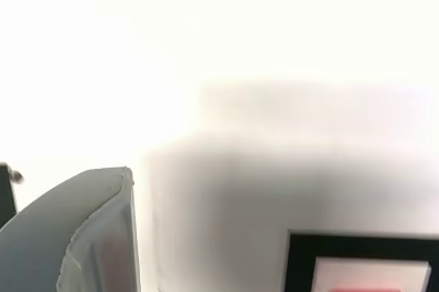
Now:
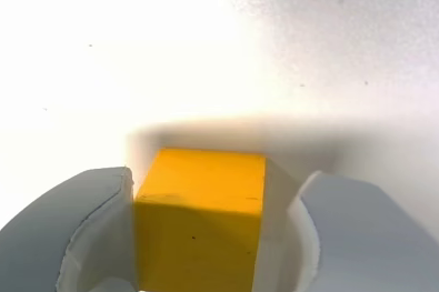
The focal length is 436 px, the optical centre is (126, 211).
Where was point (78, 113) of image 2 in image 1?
out of view
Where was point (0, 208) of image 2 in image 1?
out of view
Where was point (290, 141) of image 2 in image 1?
out of view
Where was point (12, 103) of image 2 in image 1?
out of view
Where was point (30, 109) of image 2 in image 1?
out of view
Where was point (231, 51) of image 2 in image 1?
out of view
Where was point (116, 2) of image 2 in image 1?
out of view
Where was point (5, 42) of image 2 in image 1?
out of view
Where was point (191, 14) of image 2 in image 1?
out of view
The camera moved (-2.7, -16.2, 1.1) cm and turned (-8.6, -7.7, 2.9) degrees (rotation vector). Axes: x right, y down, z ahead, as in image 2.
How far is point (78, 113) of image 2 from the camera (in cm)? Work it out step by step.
In image 1: out of view, so can't triangulate
Depth: about 17.2 cm
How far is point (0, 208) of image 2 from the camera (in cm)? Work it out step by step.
In image 1: out of view, so can't triangulate
Depth: about 21.4 cm
